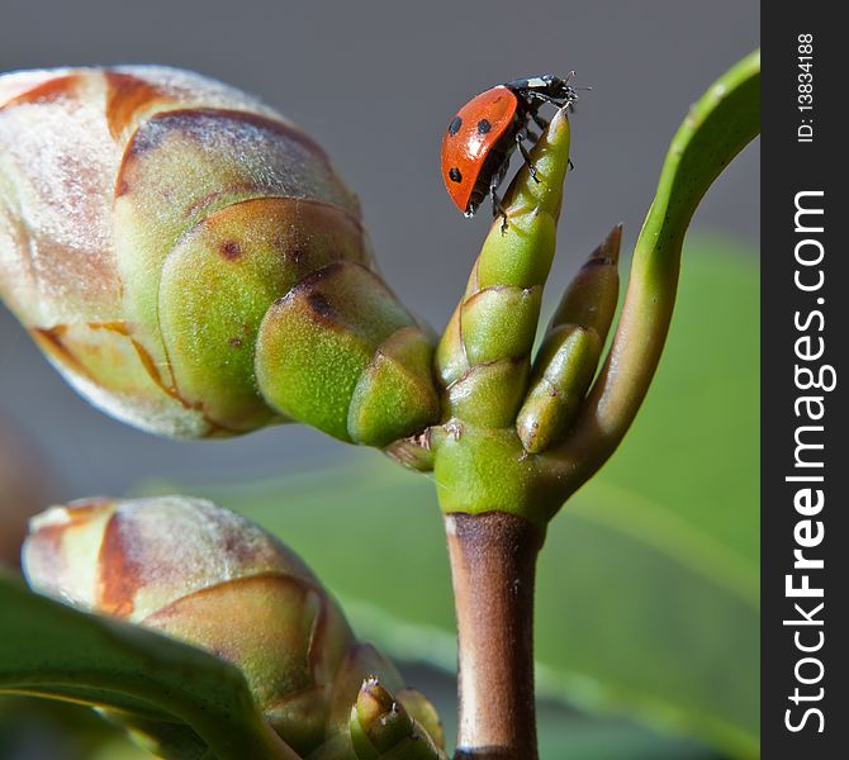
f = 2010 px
Q: how far away is the surface at column 441, row 455 from the camera in this shot
(in centimeters) Return JSON.
A: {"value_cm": 8.6}
Q: Is the gap between the camera and the papery bud husk at column 209, row 607 smaller than 4 centimetres? Return JSON.
A: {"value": false}
Q: Which of the surface at column 722, row 584 and the ladybird at column 496, row 138 is the camera farther from? Return JSON.
A: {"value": "surface at column 722, row 584"}
Q: If I drew a straight line from the surface at column 441, row 455 to the papery bud husk at column 209, row 607, how long would it be? (in centimeters) Return JSON.
A: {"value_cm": 1.2}
Q: How far does the surface at column 502, row 481 lie from the point of view of this shot? (in centimeters) Return JSON.
A: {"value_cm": 8.5}
Q: Give the depth of the surface at column 711, row 161 relative to the camera. (in centimeters) Return JSON.
A: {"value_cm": 8.3}
